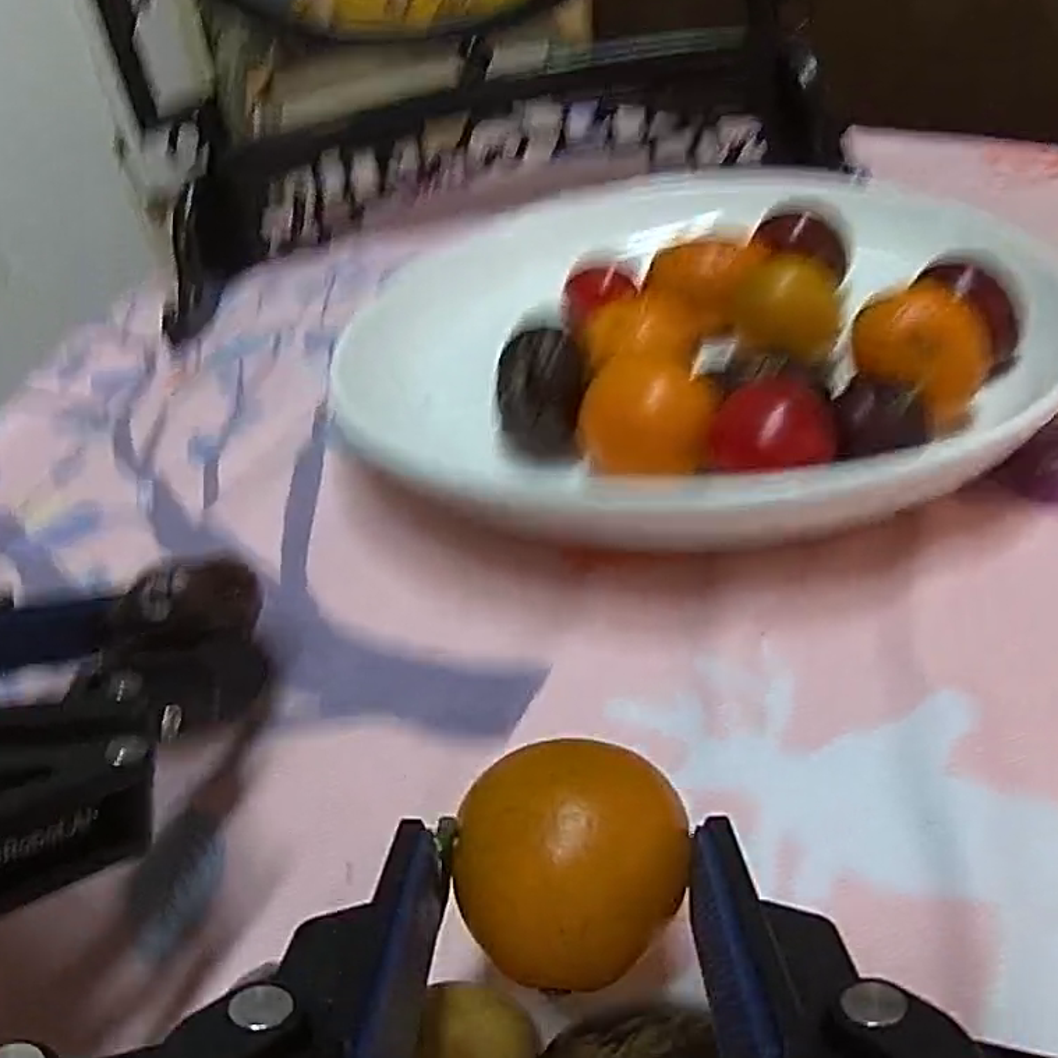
A graduated filter darkens the photo progressively toward its bottom edge. Which of the dark fruit seen at (x=540, y=368) or the orange seen at (x=570, y=864) gets darkened more?
the orange
Suppose a sound pulse were emitted from the camera. Which would it hit sooner, the dark fruit seen at (x=540, y=368) or the orange seen at (x=570, y=864)?
the orange
Towing the orange seen at (x=570, y=864) and the dark fruit seen at (x=540, y=368) away from the lens together, is the dark fruit seen at (x=540, y=368) the trailing one?
no
